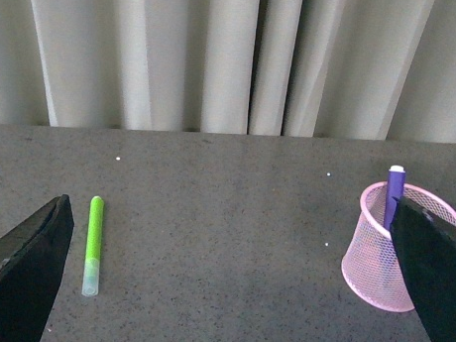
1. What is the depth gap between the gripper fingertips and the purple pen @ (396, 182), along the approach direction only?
~23.5 cm
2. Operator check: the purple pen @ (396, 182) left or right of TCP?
right
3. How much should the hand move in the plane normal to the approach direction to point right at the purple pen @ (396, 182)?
right: 19.4 cm; down: 17.3 cm
